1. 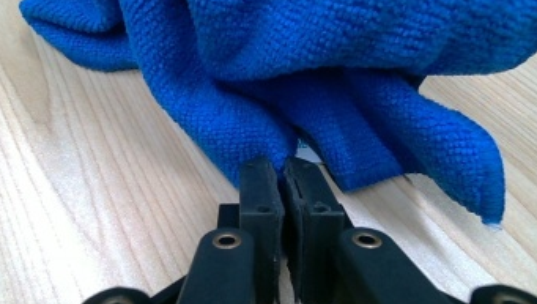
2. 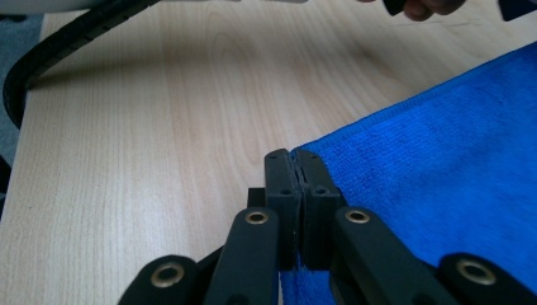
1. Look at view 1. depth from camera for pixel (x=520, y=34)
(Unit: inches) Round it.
Looks like 3 inches.
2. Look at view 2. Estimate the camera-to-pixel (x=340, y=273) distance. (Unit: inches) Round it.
Approximately 3 inches.
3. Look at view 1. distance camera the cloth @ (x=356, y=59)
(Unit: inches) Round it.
4 inches, roughly.
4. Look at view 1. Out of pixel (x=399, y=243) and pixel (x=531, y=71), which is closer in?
Pixel (x=399, y=243), it seems.
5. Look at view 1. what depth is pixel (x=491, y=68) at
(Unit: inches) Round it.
I'd say 4 inches.
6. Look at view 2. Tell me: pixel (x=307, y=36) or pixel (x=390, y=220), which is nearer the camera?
Should be pixel (x=390, y=220).
